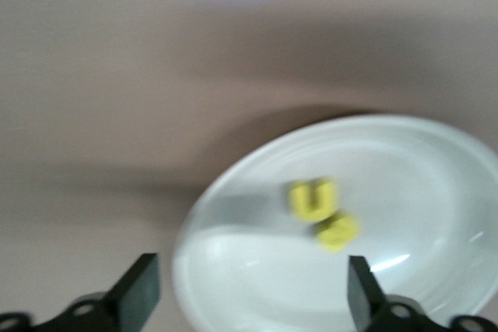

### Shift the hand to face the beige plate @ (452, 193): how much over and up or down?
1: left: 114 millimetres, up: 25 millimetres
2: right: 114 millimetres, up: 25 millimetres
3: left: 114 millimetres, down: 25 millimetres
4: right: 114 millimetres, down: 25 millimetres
2

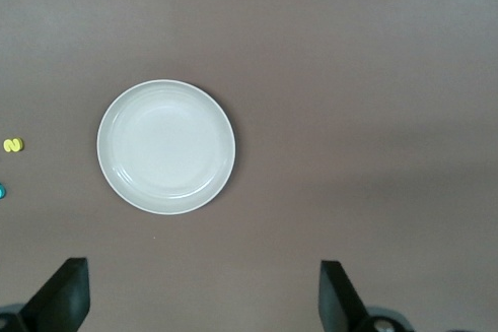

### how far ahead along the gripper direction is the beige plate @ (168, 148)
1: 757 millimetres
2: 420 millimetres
2

